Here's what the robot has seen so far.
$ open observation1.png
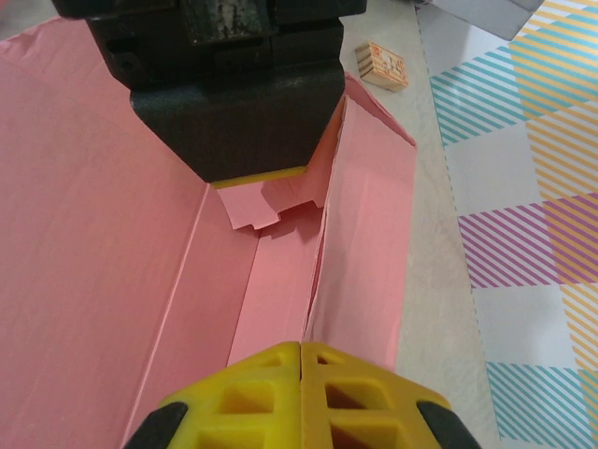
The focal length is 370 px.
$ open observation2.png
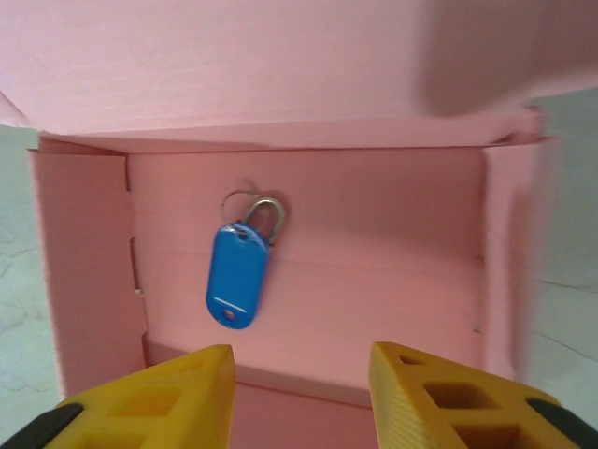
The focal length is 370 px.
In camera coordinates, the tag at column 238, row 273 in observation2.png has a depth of 14.2 centimetres.
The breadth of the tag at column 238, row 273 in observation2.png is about 2.2 centimetres.
